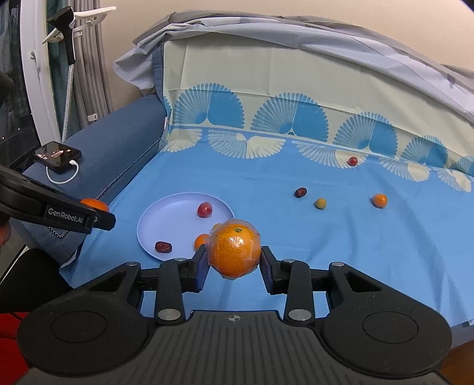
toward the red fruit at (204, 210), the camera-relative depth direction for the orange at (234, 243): farther
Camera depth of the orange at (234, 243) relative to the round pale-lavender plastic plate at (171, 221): closer.
